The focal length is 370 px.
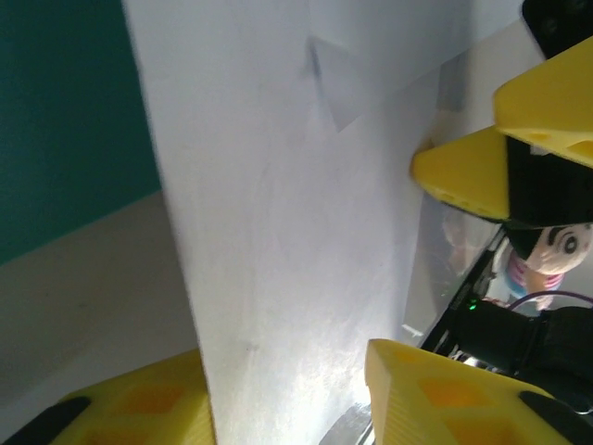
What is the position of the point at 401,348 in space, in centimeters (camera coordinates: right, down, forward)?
(2.4, 2.9, 8.4)

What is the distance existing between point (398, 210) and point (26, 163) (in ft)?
0.607

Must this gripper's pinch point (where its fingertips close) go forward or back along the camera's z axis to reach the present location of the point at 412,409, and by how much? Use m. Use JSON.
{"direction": "back", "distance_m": 0.034}

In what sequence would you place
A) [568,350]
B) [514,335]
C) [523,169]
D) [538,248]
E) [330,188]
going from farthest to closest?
[538,248] > [514,335] > [568,350] > [523,169] > [330,188]

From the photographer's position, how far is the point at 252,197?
0.403 feet

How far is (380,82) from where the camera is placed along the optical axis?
0.539 ft

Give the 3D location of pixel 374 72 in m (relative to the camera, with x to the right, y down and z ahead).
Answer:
(0.034, -0.065, 0.158)

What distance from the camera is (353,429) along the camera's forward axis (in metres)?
0.258

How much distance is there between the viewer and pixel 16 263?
7.6 centimetres

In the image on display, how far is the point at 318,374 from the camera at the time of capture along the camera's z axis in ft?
0.636

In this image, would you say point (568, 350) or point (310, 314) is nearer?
point (310, 314)

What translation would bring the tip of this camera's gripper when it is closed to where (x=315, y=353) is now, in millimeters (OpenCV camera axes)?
(8, 33, 93)

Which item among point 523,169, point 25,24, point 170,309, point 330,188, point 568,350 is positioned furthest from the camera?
point 568,350

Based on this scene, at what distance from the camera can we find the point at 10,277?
76 mm

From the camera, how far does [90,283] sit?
8.9 centimetres

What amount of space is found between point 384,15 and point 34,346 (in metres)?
0.167

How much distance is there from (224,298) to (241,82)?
7.1cm

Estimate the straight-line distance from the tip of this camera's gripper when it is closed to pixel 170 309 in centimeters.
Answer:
4.3

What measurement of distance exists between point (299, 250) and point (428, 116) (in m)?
0.123

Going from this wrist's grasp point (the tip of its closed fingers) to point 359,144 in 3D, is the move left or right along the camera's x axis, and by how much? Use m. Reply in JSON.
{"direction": "right", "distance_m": 0.027}

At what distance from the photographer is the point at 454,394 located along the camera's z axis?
7.0 cm

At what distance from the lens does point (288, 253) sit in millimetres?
147

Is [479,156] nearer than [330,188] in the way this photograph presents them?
No

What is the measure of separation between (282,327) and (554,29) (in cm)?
20.8

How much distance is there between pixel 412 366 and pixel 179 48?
0.300ft

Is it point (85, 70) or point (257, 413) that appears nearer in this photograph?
point (85, 70)

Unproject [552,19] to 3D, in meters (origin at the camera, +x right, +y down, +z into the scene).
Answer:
(0.135, -0.107, 0.190)
